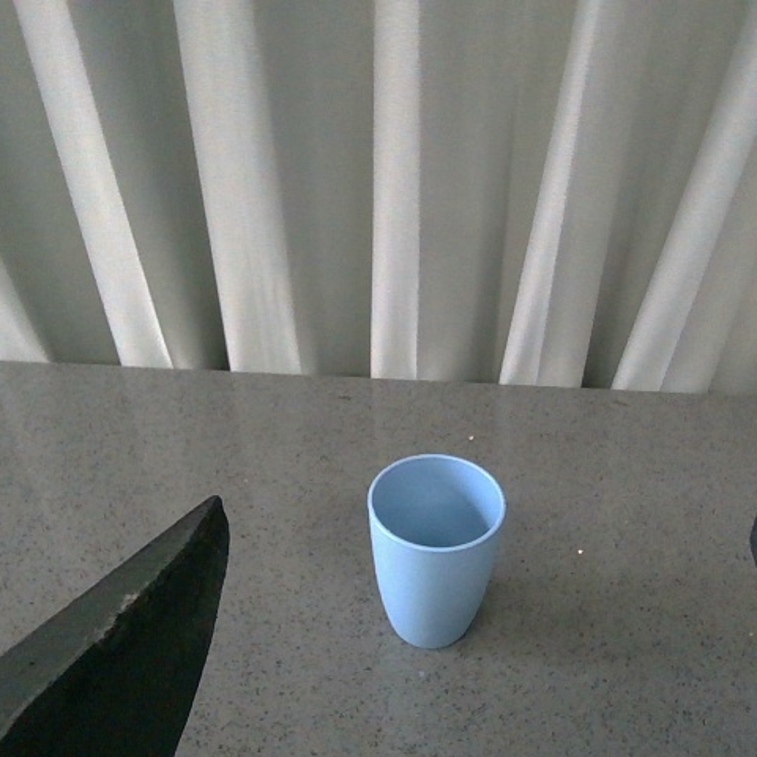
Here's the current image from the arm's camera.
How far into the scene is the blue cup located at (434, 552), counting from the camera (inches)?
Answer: That's 12.9 in.
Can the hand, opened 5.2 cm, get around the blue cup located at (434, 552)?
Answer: no
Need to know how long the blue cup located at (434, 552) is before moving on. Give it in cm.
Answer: 12.0 cm end to end.
